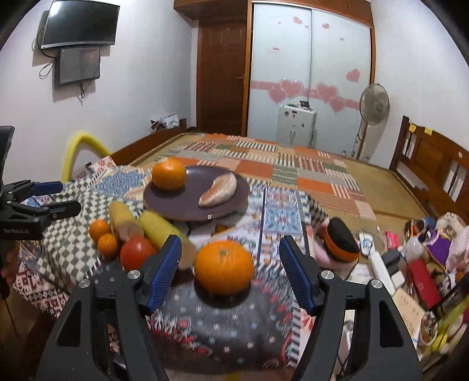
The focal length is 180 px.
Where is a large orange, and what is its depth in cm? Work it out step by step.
Location: (168, 175)
Edge pixels: (168, 157), (168, 190)
Size in pixels = 190 - 157 = 33 px
Real size ≈ 6.1 cm
Distance from the camera = focal length × real size / size in pixels = 180 × 6.1 / 33 = 33.3 cm
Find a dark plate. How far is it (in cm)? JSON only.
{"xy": [178, 205], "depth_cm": 30.4}
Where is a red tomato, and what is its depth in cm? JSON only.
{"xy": [137, 249], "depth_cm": 17.1}
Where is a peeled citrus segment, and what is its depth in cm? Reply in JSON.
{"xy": [222, 189], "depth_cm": 31.0}
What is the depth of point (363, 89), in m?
1.42
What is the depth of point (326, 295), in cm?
6.1
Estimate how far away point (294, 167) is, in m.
0.95
